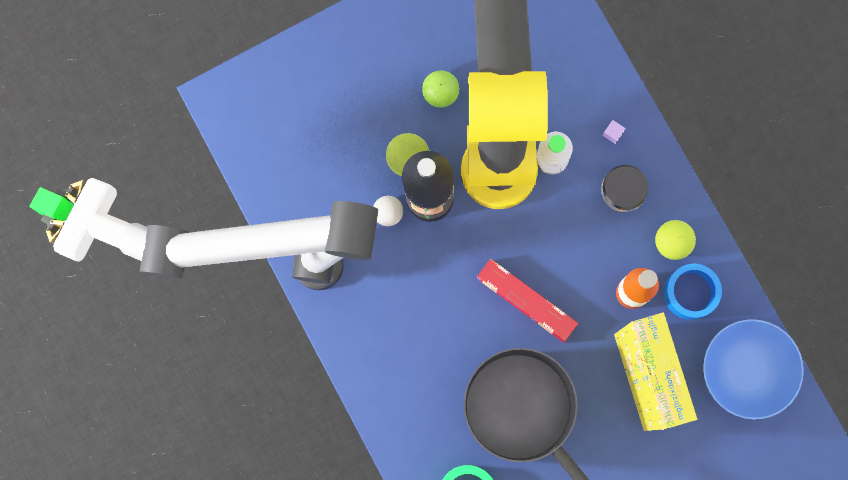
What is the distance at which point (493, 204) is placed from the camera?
8.795 ft

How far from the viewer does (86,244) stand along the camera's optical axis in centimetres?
236.8

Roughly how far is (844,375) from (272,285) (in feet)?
4.515

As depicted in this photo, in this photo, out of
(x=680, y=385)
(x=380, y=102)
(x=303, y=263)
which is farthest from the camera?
(x=380, y=102)

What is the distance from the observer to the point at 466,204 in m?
2.716

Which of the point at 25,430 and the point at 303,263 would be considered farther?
the point at 25,430

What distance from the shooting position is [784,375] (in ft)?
8.650

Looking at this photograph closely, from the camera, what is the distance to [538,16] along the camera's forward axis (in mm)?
2764

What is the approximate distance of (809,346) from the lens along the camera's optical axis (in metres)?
3.438

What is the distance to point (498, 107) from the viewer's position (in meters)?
2.192

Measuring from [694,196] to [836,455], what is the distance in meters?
0.537

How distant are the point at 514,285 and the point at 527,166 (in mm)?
253

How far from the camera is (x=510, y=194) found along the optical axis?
8.797 ft

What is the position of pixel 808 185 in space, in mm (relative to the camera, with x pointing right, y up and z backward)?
(926, 131, -3493)

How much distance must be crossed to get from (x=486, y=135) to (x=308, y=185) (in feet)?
1.976

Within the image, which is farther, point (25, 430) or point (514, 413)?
point (25, 430)

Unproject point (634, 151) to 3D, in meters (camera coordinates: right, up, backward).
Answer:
(0.395, 0.166, -2.723)

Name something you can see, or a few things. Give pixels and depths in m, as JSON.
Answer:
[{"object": "bottle", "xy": [554, 153], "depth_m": 2.604}, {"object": "can", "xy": [624, 188], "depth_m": 2.678}]
